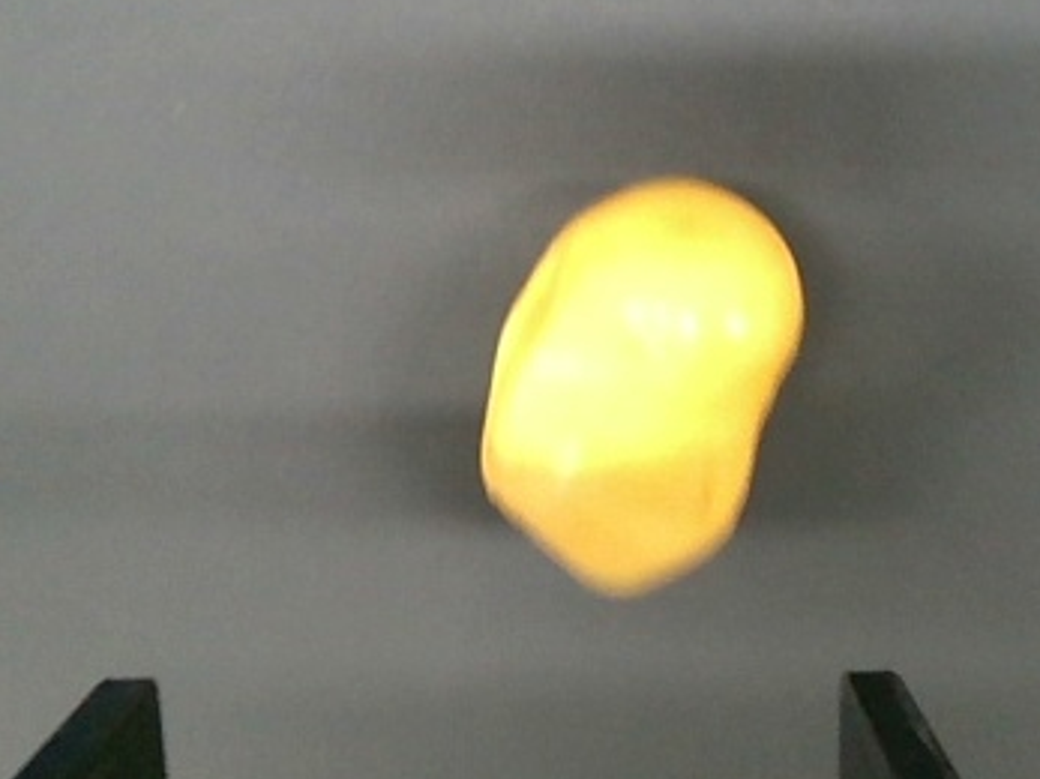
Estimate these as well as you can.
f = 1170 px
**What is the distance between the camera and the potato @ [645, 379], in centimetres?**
Approximately 23.5 centimetres

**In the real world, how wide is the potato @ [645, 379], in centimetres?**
Approximately 5.9 centimetres

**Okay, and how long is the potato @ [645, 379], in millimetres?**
Approximately 89 millimetres

